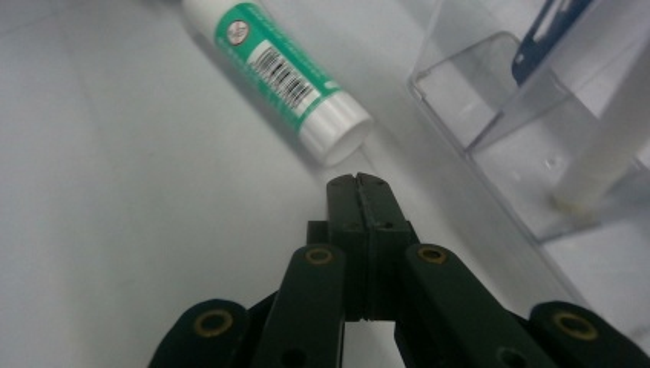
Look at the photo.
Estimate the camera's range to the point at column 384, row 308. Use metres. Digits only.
0.076
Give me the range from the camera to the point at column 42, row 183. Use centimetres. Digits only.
13.6
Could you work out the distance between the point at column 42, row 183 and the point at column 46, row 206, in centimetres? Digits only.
1.1
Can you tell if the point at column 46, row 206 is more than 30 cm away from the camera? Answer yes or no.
no
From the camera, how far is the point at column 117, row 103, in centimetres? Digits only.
14.8
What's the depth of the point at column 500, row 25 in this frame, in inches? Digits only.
6.2
